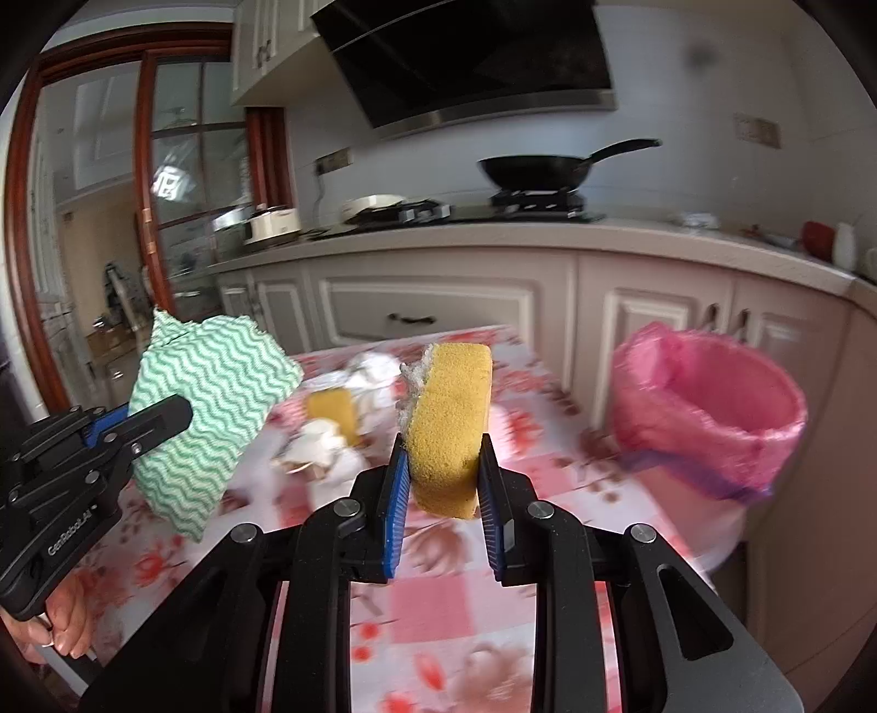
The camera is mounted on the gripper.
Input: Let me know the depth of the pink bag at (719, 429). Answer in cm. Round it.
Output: about 21 cm
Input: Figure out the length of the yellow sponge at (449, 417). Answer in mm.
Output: about 70 mm
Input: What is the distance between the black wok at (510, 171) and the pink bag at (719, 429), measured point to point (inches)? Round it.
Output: about 28 in
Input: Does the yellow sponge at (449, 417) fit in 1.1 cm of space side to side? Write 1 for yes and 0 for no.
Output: 0
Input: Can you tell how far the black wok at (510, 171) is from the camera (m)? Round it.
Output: about 0.70 m
